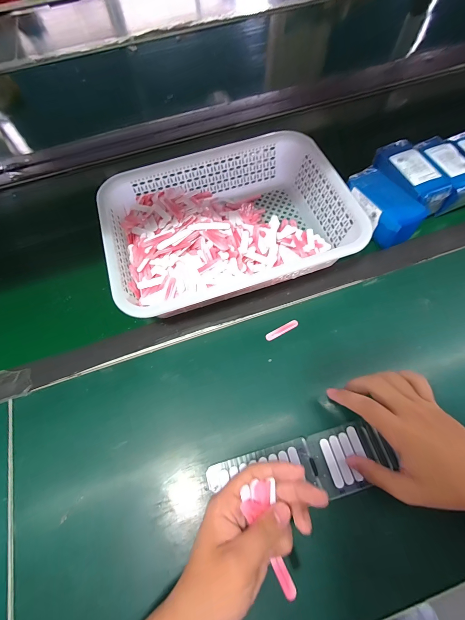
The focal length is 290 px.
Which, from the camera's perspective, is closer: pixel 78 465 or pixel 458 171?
pixel 78 465

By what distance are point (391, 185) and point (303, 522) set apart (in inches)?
18.86

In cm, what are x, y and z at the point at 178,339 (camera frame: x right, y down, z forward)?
(-7.8, 4.2, 41.5)

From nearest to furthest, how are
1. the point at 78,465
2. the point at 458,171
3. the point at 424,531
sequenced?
1. the point at 424,531
2. the point at 78,465
3. the point at 458,171

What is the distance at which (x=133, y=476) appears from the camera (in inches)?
13.73

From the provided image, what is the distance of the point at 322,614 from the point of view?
0.29 m

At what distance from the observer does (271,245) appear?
0.45 metres

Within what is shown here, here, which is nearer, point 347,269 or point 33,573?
point 33,573

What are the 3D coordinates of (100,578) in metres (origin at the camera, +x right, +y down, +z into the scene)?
(-0.144, 0.292, 0.313)

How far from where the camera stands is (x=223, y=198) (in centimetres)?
53.1

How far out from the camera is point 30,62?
823mm

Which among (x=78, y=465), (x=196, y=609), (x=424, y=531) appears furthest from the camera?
(x=78, y=465)

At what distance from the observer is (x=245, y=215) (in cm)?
50.4

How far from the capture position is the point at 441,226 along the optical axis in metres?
0.53

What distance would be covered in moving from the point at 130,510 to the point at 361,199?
53.8cm

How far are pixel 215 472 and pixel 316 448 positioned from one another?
12.5cm

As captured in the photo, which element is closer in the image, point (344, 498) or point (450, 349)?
point (344, 498)

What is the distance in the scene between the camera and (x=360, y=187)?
463mm

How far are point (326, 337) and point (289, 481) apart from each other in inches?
8.98

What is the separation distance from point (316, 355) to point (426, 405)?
14.8cm

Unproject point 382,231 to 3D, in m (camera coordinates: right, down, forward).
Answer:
(0.236, -0.123, 0.454)

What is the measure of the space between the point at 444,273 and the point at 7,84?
2567mm

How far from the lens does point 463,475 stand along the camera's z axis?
0.849 ft
